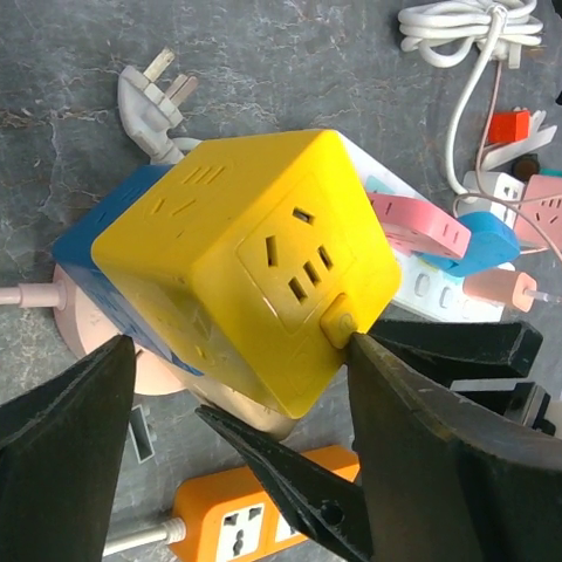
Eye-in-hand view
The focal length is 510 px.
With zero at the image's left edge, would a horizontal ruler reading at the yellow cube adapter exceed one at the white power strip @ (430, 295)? No.
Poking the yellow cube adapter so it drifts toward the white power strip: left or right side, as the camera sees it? Left.
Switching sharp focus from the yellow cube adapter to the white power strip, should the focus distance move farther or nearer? Farther.
